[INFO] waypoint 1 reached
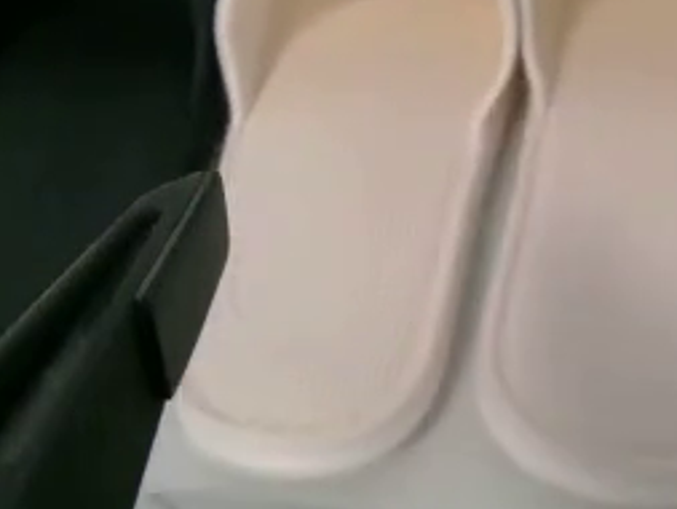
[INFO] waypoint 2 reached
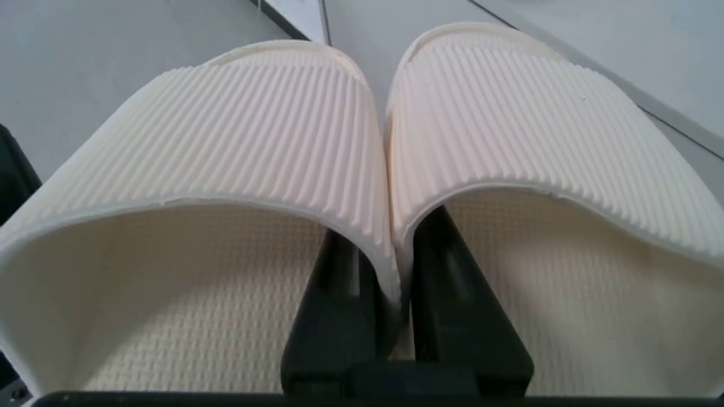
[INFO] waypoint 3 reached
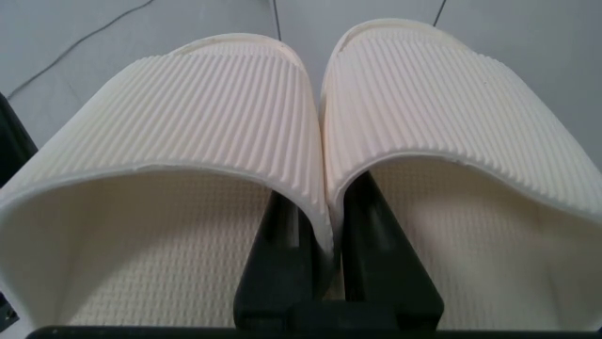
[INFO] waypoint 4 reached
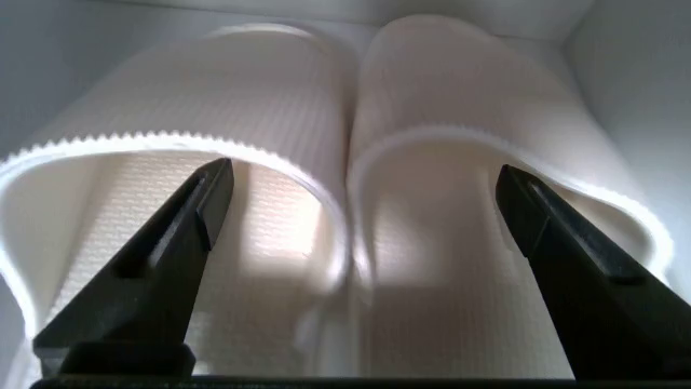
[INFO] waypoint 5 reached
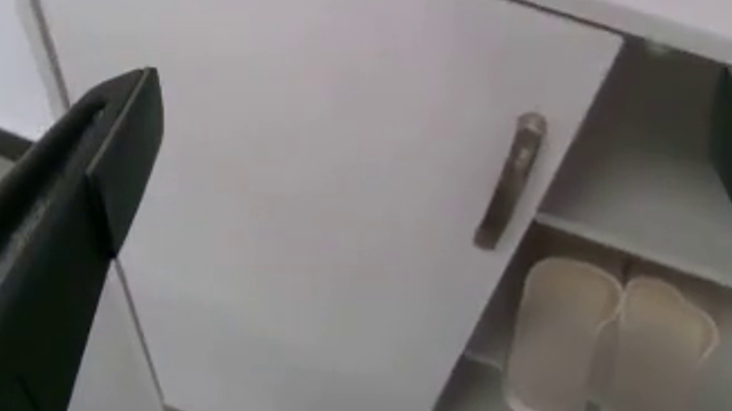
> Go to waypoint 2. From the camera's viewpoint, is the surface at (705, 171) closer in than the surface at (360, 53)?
Yes
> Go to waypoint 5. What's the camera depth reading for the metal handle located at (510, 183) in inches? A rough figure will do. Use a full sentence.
The camera sees the metal handle located at (510, 183) at a depth of 15 in.
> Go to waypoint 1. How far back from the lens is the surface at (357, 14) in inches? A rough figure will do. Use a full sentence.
Along the camera's viewing axis, the surface at (357, 14) is 13 in out.
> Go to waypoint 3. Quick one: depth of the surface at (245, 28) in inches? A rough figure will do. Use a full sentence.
From the lens, the surface at (245, 28) is about 42 in away.
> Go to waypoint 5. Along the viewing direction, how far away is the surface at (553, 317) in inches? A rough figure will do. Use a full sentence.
The surface at (553, 317) is at a depth of 28 in.
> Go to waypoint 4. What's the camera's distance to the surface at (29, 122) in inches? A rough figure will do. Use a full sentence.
The surface at (29, 122) lies at roughly 7 in from the camera.
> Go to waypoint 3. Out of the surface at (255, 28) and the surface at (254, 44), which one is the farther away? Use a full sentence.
Comparing the surface at (255, 28) with the surface at (254, 44), the object at greater depth is the surface at (255, 28).
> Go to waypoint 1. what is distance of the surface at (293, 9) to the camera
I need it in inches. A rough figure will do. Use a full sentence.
The surface at (293, 9) sits 13 in from the camera.
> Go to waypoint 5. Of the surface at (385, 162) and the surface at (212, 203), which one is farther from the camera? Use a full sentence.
As for the surface at (212, 203) and the surface at (385, 162), the farther away is the surface at (212, 203).
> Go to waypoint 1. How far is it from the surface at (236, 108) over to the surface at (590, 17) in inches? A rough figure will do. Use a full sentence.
In the real scene, the surface at (236, 108) and the surface at (590, 17) are separated by 5 in, point to point.
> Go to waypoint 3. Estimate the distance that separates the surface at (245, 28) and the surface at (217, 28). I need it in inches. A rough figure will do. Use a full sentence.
The surface at (245, 28) and the surface at (217, 28) are 4 in apart.
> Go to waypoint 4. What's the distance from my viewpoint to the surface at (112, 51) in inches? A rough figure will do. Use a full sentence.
The camera's distance to the surface at (112, 51) comes out to 7 in.
